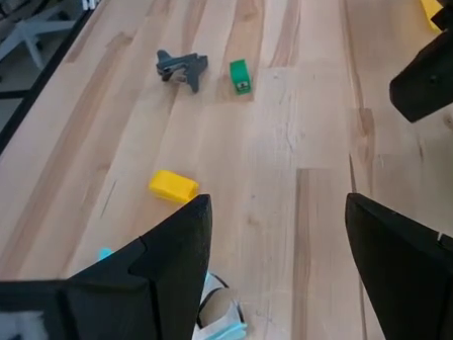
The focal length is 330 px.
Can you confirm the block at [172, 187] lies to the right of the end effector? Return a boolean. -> false
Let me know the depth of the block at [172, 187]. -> About 26.5 centimetres.
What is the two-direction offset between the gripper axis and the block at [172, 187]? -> 7.7 centimetres left / 6.1 centimetres down.
